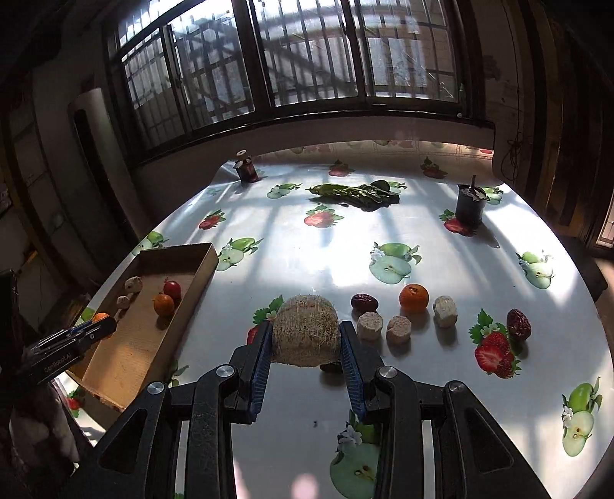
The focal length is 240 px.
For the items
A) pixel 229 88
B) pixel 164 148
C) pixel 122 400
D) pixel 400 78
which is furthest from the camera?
pixel 164 148

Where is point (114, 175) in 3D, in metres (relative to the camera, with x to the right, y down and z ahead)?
(-1.506, -0.712, 1.332)

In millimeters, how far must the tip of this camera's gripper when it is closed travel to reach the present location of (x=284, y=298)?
177

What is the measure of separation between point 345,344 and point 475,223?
401 mm

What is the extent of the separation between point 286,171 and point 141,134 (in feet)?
6.17

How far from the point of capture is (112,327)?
0.20 m

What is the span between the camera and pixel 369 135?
42.92 inches

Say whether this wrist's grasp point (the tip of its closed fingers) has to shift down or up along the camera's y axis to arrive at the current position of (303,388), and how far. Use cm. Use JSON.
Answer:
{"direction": "down", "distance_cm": 8.4}

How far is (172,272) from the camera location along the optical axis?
0.39 meters

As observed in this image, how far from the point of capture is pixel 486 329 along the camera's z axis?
20.6cm

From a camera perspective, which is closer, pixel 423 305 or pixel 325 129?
pixel 423 305

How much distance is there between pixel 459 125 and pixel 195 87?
5.585 ft

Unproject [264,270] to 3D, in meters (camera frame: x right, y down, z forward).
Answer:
(-0.059, 0.008, 0.353)

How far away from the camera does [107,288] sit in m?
0.37

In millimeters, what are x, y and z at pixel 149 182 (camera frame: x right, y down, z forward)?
(-1325, -715, 1623)

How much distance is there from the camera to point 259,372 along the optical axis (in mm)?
82

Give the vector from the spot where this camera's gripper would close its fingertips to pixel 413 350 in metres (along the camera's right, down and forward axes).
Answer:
(0.114, 0.053, 0.087)

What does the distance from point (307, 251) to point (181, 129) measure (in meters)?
1.79

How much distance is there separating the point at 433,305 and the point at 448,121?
120.4cm

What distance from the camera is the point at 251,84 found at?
1.14m

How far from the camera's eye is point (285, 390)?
211mm

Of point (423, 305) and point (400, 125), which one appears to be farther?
point (400, 125)

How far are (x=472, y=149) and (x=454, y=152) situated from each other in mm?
58

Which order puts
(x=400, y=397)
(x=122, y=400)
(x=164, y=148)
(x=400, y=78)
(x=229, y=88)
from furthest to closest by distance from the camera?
(x=164, y=148) > (x=229, y=88) > (x=400, y=78) > (x=122, y=400) > (x=400, y=397)

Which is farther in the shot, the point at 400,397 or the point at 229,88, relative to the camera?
the point at 229,88

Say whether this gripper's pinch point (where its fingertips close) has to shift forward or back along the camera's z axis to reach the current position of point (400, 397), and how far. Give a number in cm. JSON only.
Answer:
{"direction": "back", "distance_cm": 6.8}

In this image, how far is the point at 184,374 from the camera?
235 millimetres
